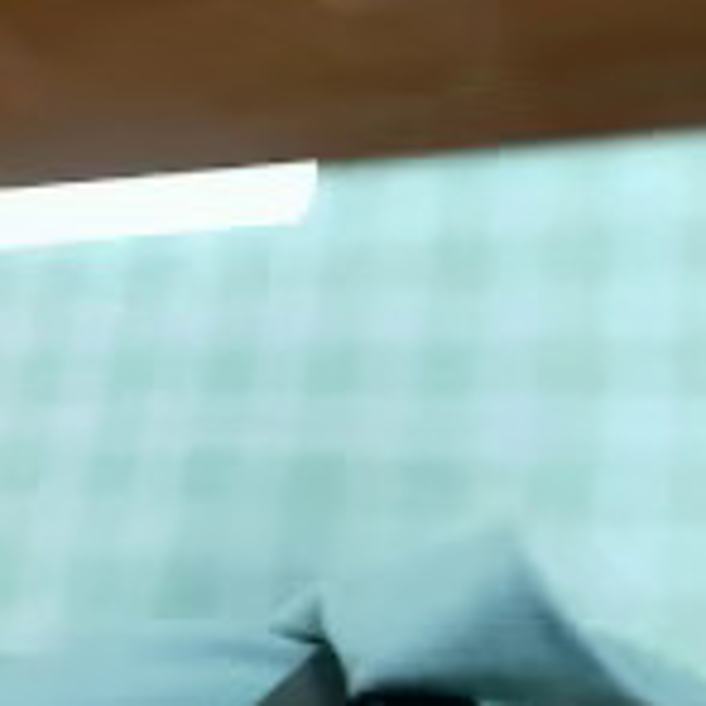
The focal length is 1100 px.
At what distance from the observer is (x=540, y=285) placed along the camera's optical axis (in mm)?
631

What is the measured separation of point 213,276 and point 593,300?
0.244m

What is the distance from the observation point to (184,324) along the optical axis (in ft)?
2.321

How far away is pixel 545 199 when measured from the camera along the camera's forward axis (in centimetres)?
65.1

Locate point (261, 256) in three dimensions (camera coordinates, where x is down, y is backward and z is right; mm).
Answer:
(-61, -706, -58)

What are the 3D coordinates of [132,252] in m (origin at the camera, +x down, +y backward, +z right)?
(-0.067, -0.744, -0.148)

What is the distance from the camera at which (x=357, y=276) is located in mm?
676

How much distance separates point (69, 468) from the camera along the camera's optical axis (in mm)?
698

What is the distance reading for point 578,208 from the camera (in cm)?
64.0

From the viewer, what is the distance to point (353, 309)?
66.8 cm

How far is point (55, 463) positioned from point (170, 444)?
84mm

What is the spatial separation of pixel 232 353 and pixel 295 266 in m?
0.067

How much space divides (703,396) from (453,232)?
0.178m

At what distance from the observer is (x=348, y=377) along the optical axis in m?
0.652

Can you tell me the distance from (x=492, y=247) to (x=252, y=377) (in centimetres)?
16.4

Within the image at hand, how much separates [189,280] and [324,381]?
125mm

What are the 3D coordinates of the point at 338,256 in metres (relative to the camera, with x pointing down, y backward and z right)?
(-0.059, -0.685, -0.009)

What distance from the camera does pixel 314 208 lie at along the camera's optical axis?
2.314 feet
